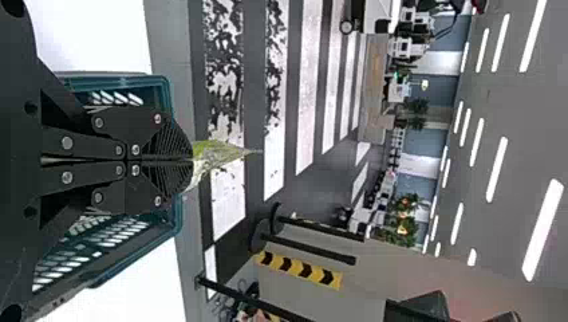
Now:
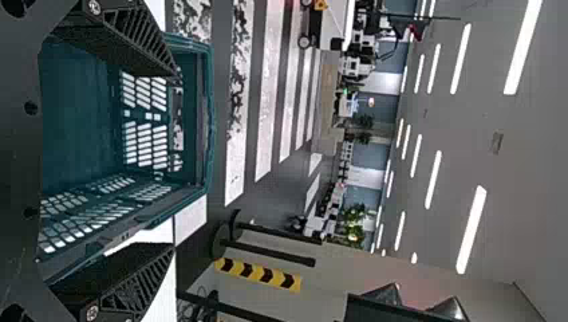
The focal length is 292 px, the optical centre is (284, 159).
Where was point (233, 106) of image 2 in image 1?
[270, 101]
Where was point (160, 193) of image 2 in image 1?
[126, 235]
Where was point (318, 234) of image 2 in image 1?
[364, 226]
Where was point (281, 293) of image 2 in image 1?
[321, 289]
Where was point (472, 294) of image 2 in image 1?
[540, 306]
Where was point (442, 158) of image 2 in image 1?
[508, 146]
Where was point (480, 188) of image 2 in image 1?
[554, 182]
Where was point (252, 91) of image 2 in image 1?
[290, 84]
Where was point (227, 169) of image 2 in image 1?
[265, 164]
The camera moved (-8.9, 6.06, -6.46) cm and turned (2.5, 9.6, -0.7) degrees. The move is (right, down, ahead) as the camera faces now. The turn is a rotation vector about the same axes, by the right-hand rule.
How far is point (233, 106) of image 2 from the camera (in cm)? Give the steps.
Match in image 1: (270, 101)
Lens distortion: small
With the camera's turn undone = (270, 101) rotated by (-2.5, -9.6, 0.7) degrees = (221, 113)
Shift in x = 221 - 233 = -12 px
Pixels from centre = 221 - 284 = -63 px
Depth = (focal length * move right - pixels from centre * move ahead) / shift = (292 * (-8.9) - (-63) * (-6.46)) / (-12) = (-2598.8 - 406.98) / (-12) = -3005.78 / (-12) = 250.5 cm
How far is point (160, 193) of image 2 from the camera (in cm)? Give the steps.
Match in image 1: (126, 235)
Lens distortion: small
With the camera's turn undone = (126, 235) rotated by (-2.5, -9.6, 0.7) degrees = (52, 256)
Shift in x = 52 - 160 = -108 px
Pixels from centre = 52 - 284 = -232 px
Depth = (focal length * move right - pixels from centre * move ahead) / shift = (292 * (-8.9) - (-232) * (-6.46)) / (-108) = (-2598.8 - 1498.72) / (-108) = -4097.52 / (-108) = 37.9 cm
